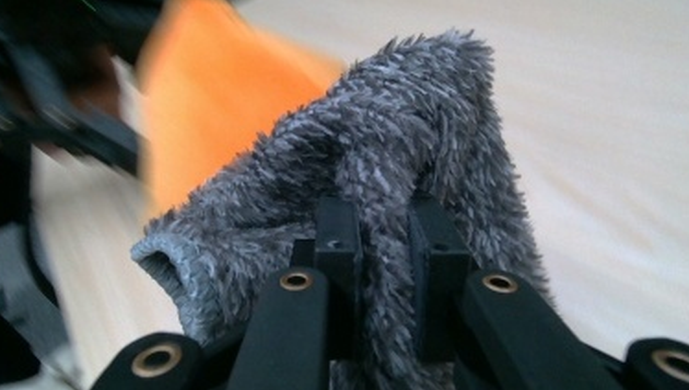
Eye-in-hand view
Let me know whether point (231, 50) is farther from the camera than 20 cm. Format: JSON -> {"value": false}
